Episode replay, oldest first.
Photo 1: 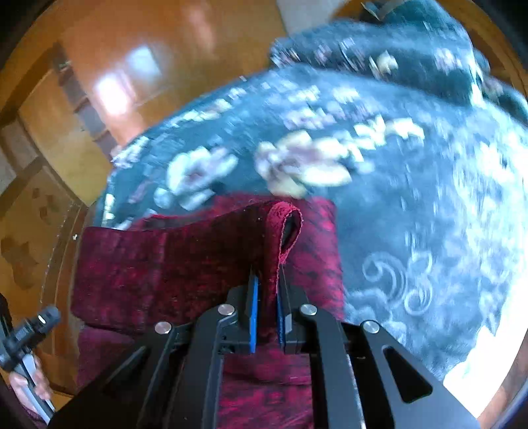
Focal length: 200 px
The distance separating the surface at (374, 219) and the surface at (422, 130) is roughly 27.1cm.
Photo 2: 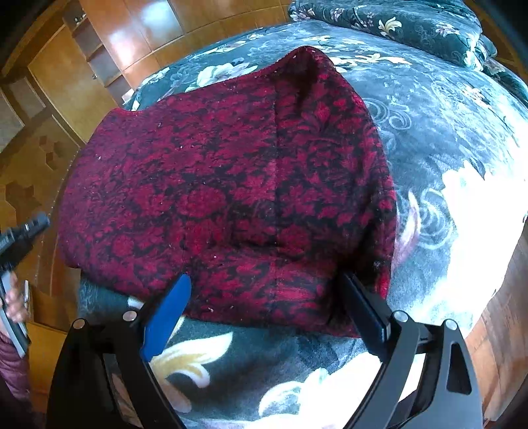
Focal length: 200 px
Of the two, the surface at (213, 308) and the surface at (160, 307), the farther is the surface at (213, 308).
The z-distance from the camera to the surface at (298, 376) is 10.4cm.
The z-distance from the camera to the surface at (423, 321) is 10.4cm.
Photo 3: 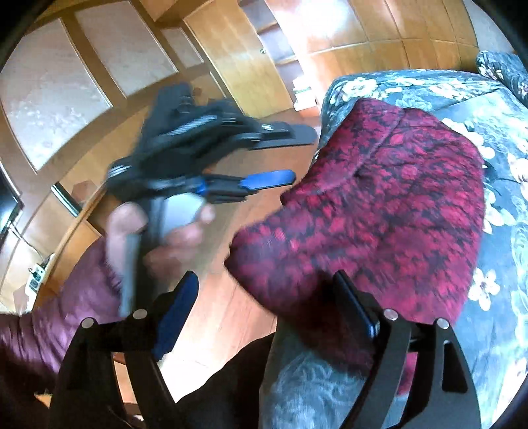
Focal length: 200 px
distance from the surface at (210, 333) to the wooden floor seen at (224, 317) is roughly 11.8cm
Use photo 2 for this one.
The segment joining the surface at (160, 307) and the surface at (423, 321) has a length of 17.4cm.
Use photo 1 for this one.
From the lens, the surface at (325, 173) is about 28.5cm away.
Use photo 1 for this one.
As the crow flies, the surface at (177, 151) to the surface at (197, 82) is 170.5cm.
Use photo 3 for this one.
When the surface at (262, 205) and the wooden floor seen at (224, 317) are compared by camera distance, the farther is the surface at (262, 205).
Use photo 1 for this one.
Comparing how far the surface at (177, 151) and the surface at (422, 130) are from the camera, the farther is the surface at (177, 151).
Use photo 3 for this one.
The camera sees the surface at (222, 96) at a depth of 238.1cm.
